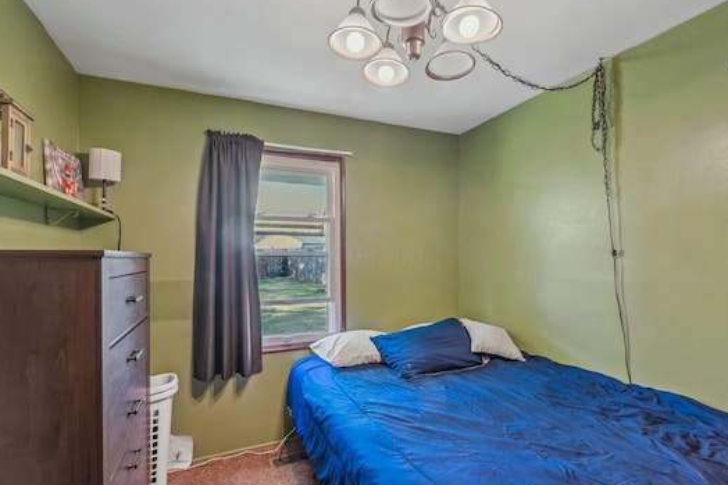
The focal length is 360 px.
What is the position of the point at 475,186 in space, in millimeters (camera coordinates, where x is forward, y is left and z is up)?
(3153, -981, 480)

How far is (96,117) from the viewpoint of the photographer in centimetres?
230

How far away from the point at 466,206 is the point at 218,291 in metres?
2.18

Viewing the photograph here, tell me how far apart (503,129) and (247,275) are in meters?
2.24

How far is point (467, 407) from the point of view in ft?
5.76

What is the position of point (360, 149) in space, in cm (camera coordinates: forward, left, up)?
(297, 3, 75)

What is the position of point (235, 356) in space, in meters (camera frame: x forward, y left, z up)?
(2.42, 0.87, -0.78)

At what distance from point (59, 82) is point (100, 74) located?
0.34 meters

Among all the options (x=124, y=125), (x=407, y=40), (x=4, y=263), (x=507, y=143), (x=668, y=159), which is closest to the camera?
(x=4, y=263)

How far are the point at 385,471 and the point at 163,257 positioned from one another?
1.95m

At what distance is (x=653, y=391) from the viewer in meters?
1.79

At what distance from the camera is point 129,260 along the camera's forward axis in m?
1.42

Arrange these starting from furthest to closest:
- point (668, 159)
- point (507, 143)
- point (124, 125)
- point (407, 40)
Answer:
point (507, 143) > point (124, 125) > point (668, 159) > point (407, 40)

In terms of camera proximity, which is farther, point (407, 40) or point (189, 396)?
point (189, 396)

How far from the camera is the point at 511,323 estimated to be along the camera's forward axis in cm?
276

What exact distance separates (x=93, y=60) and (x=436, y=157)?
2.51m

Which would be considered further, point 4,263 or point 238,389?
point 238,389

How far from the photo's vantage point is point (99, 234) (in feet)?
7.43

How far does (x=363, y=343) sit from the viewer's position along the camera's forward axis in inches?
98.2

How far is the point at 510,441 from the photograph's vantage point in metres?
1.41

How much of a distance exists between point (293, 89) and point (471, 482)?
7.84ft

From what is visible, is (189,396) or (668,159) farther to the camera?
(189,396)

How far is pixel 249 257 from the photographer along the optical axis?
2.50 metres
